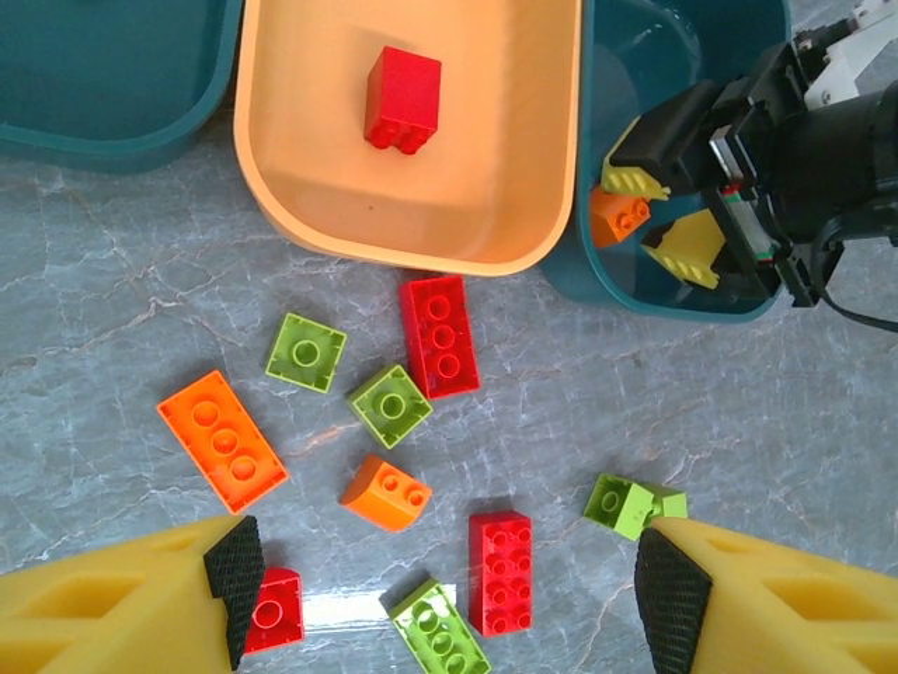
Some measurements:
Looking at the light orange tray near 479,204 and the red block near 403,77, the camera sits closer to the red block.
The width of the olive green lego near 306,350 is thirty-one millimetres.
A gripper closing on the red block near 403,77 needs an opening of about thirty-seven millimetres.
